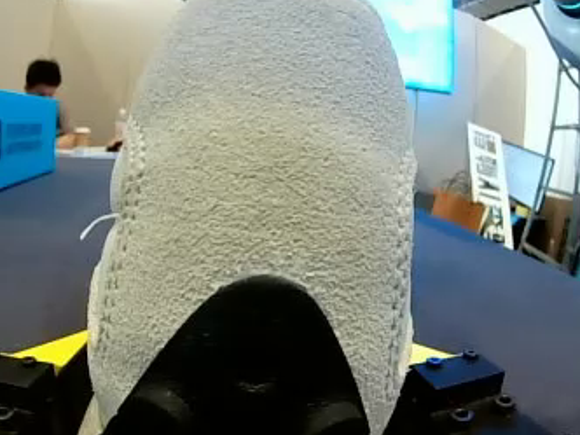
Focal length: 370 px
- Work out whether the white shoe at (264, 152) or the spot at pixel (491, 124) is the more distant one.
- The spot at pixel (491, 124)
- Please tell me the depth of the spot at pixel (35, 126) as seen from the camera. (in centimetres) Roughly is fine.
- 49 centimetres
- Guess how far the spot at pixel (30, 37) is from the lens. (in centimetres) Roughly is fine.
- 188 centimetres
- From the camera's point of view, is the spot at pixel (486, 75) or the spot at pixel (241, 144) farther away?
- The spot at pixel (486, 75)
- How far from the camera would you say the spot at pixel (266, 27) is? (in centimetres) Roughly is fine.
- 7 centimetres
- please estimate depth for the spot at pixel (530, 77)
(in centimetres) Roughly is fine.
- 257 centimetres
